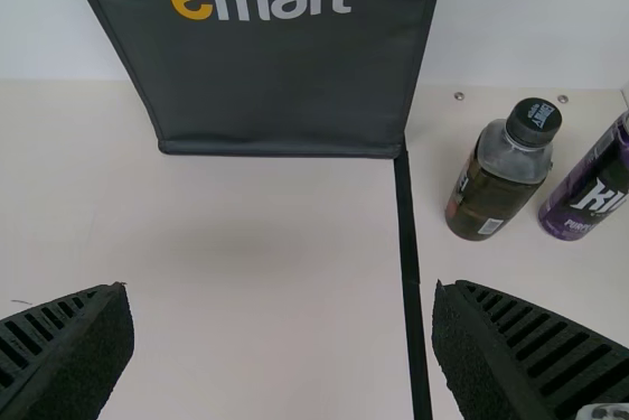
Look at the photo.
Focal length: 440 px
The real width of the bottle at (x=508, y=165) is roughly 6.5 centimeters.
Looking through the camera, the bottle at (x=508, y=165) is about 38.2 centimeters away.
